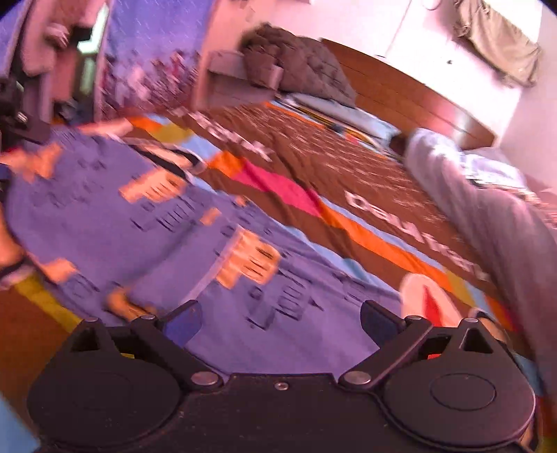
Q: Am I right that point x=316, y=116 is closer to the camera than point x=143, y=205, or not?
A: Nope
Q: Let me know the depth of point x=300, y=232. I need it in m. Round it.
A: 0.3 m
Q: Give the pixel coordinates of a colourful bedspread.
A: x=313, y=157
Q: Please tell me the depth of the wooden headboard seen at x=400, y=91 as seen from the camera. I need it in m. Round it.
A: 1.4 m
